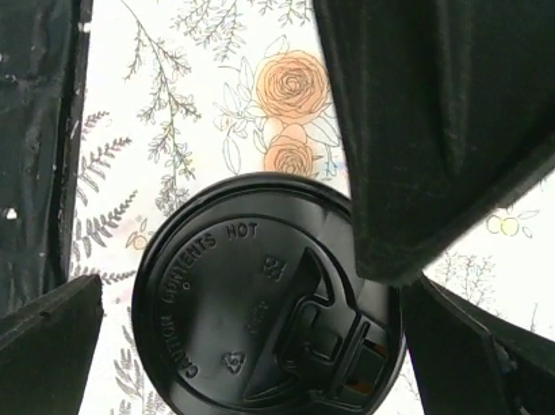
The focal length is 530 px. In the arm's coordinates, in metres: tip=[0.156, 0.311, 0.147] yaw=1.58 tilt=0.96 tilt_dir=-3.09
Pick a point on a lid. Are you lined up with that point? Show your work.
Lid: pixel (272, 349)
Where the gripper would land if it went straight down: (253, 286)
Error right in the image ≈ 0.006 m
Error up in the image ≈ -0.019 m
Image right, in the arm's axes = (cos(yaw), sin(yaw)) = (cos(1.58), sin(1.58)) = (-0.009, 1.000)
Image up, in the arm's axes = (-sin(yaw), cos(yaw)) = (-1.000, -0.009)
Move = error right · image right + error up · image up = 0.006 · (-0.009, 1.000) + (-0.019) · (-1.000, -0.009) = (0.019, 0.006) m
New position = tip + move = (0.156, 0.311) + (0.019, 0.006) = (0.175, 0.317) m
Length of the move = √(0.019² + 0.006²) = 0.01992 m
Lined up (within 0.02 m)? 0.01992 < 0.02, so yes
